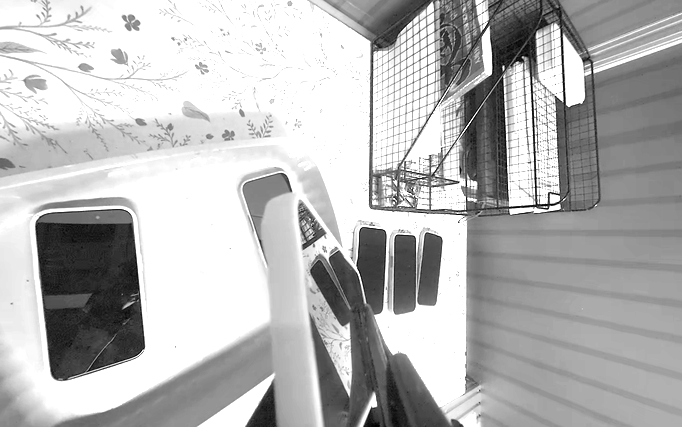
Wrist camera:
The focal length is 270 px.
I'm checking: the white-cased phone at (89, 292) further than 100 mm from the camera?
Yes
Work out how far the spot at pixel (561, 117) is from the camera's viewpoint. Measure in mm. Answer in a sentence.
That's 585 mm.
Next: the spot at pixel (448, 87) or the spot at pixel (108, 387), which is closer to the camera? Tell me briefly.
Closer: the spot at pixel (108, 387)
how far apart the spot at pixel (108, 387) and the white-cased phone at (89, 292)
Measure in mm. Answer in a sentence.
I get 94 mm.
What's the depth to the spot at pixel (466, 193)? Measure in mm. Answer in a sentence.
I'd estimate 538 mm.
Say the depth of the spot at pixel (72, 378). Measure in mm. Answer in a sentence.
The camera is 251 mm from the spot at pixel (72, 378).
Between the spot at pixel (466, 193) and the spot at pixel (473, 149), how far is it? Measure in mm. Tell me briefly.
Looks like 88 mm.
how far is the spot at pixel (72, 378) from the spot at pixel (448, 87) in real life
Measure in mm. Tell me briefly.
Around 525 mm, point to point.
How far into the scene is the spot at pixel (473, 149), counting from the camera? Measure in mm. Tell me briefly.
552 mm or so.
